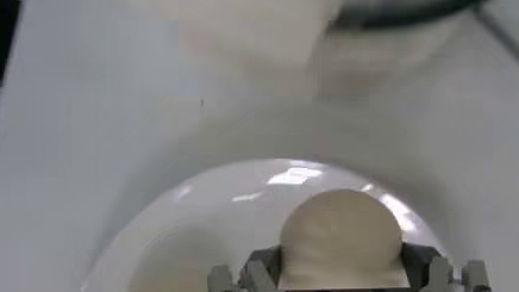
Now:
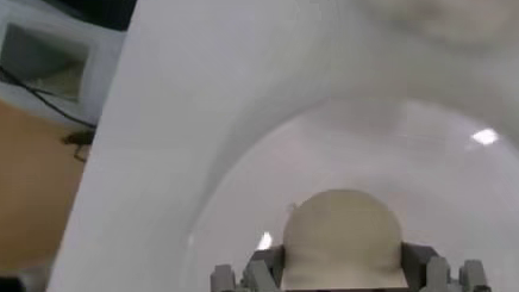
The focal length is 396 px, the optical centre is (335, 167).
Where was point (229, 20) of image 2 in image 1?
[101, 93]
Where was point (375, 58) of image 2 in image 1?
[255, 113]
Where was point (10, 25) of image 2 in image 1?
out of view
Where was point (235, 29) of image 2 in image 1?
[108, 101]
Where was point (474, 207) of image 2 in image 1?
hidden
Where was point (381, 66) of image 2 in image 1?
[262, 119]
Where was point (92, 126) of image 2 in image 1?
hidden
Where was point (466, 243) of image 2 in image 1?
out of view
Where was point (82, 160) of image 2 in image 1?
hidden
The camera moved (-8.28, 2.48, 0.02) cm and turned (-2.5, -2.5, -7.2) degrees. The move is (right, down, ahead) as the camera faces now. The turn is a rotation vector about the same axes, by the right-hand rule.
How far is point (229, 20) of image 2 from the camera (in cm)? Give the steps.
Match in image 1: (101, 93)
Lens distortion: small
Without the rotation = (101, 93) rotated by (2.5, 2.5, 7.2) degrees = (133, 50)
Disparity in x = 133 - 229 = -96 px
Pixels from centre = 133 - 335 = -202 px
Depth = (focal length * move right - pixels from centre * move ahead) / disparity = (396 * (-8.28) - (-202) * 0.02) / (-96) = (-3278.88 - (-4.04)) / (-96) = -3274.84 / (-96) = 34.1 cm
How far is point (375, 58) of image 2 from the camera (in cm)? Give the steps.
Match in image 1: (255, 113)
Lens distortion: small
Without the rotation = (255, 113) rotated by (2.5, 2.5, 7.2) degrees = (281, 87)
Disparity in x = 281 - 375 = -94 px
Pixels from centre = 281 - 335 = -54 px
Depth = (focal length * move right - pixels from centre * move ahead) / disparity = (396 * (-8.28) - (-54) * 0.02) / (-94) = (-3278.88 - (-1.08)) / (-94) = -3277.8 / (-94) = 34.9 cm
